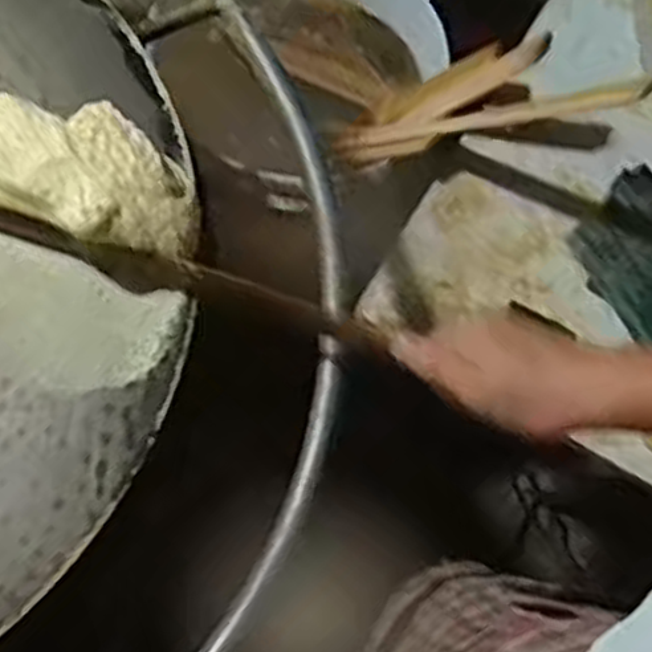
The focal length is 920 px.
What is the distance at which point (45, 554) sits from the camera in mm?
497

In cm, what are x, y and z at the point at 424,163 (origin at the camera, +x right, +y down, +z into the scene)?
(8.2, -13.9, 84.0)

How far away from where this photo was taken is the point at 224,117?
91.8 cm

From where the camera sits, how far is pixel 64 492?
0.52 meters

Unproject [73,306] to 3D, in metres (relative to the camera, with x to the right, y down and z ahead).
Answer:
(-0.157, -0.012, 0.560)

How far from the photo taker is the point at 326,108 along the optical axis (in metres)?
0.93

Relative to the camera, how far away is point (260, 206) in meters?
0.85

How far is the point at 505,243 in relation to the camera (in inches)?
32.71

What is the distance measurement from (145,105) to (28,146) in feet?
0.36

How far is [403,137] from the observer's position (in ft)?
2.77

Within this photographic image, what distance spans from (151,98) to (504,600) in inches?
15.97

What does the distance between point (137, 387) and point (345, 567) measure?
0.88 m

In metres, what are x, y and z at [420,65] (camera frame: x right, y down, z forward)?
(0.089, -0.257, 0.969)

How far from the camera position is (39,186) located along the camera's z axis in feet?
1.75

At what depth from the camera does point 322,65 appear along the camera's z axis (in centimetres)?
96.6
